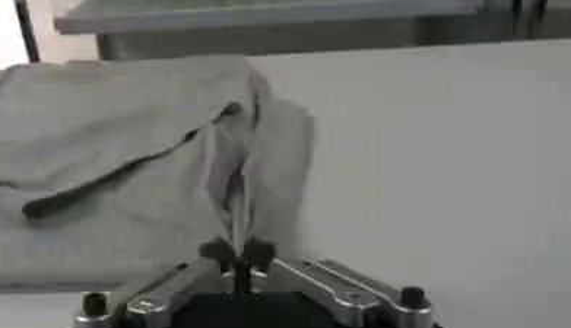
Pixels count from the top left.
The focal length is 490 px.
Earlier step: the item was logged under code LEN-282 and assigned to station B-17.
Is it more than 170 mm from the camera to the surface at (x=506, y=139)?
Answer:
Yep
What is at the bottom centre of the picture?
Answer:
A metal robot gripper
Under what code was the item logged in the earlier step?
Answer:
LEN-282
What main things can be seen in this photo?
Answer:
Grey fabric, dark strap, metal gripper, pale tabletop
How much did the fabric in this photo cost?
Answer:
I can't tell its price from the photo.
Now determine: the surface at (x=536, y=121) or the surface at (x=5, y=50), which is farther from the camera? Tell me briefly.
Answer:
It's the surface at (x=5, y=50).
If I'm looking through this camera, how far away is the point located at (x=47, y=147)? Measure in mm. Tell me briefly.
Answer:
Maybe 325 mm.
